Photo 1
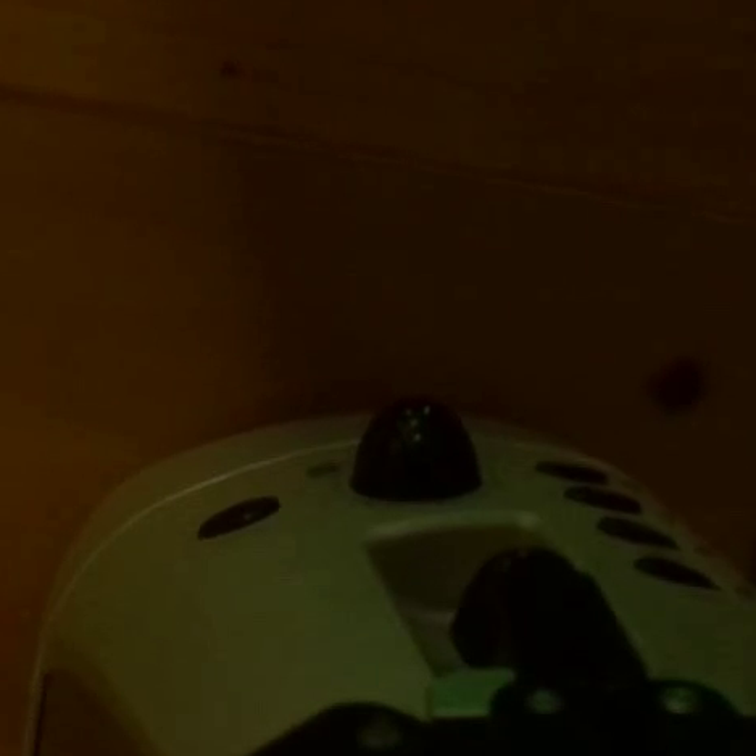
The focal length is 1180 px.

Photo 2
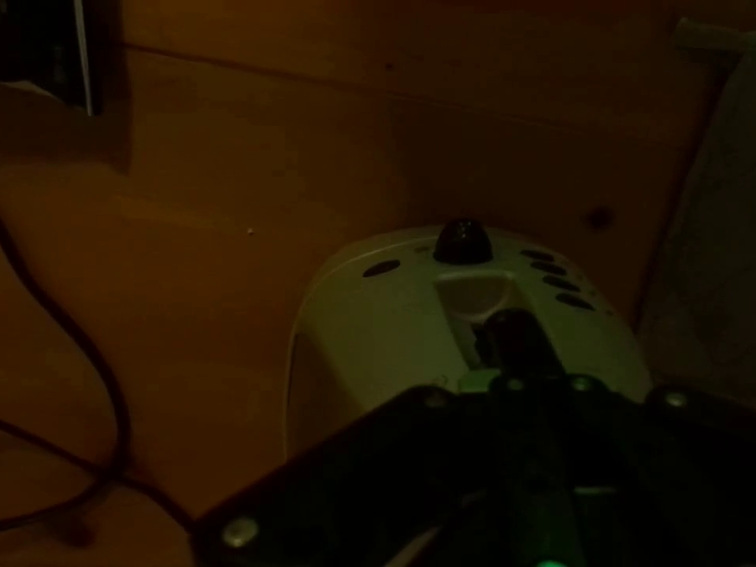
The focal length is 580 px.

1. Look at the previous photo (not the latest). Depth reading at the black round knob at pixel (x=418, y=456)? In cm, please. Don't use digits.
Twenty-three centimetres.
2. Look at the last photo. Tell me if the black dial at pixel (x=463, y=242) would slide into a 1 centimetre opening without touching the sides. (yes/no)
No.
